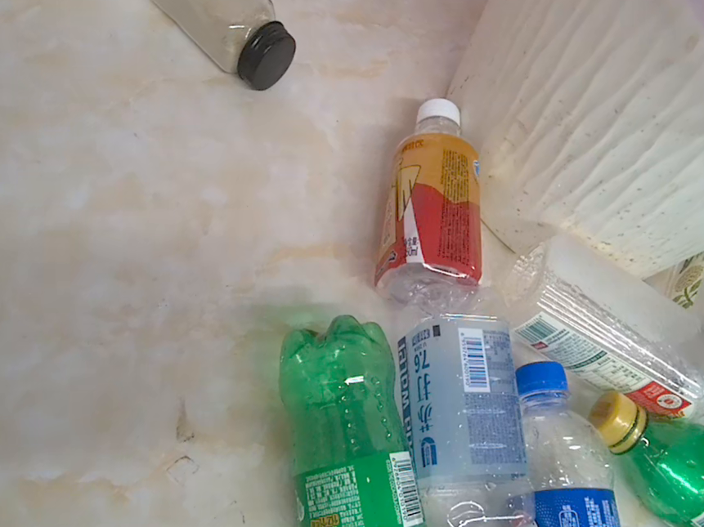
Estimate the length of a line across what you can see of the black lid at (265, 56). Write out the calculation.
Real span ≈ 4.0 cm
Edges: (243, 79), (288, 33)
Span in the image = sqrt((288 - 243)^2 + (79 - 33)^2) = 64 px
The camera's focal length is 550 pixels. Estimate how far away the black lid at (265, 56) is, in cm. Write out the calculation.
Depth = focal length * real span / span in the image = 550 * 4.0 / 64 = 34.4 cm
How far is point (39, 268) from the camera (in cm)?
29.8
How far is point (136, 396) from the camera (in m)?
0.288
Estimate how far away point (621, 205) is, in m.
0.312
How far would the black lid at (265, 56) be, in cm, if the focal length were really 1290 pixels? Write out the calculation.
Depth = focal length * real span / span in the image = 1290 * 4.0 / 64 = 80.6 cm
